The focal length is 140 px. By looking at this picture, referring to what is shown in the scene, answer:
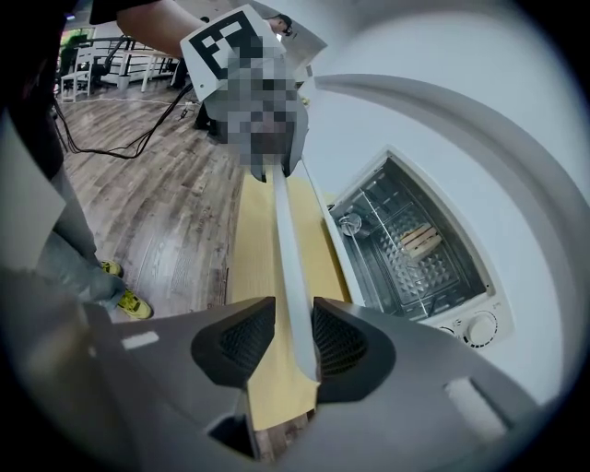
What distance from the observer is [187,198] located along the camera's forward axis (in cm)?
91.4

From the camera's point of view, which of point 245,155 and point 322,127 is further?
point 322,127

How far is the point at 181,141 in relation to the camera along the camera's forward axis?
113.3cm

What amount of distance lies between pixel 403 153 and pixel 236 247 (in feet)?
1.207

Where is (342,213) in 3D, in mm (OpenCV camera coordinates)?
(137, -52, 395)

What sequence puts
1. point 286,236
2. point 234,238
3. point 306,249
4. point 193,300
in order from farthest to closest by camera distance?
point 193,300, point 306,249, point 234,238, point 286,236

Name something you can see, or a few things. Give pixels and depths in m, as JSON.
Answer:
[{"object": "handle", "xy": [284, 241], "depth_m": 0.133}]

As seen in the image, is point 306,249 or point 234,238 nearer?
point 234,238

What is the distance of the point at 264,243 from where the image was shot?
0.801 feet

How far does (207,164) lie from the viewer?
122.4 cm

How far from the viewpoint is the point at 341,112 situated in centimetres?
107.0

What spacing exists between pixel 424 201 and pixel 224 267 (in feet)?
3.295

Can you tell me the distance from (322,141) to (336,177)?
1.848 feet

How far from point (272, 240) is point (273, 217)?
6.1cm

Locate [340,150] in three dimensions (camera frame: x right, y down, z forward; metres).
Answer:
(0.350, -0.626, 0.971)

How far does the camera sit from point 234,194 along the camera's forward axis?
4.048 feet

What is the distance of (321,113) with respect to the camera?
4.560ft

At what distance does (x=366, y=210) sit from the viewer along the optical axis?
406 millimetres
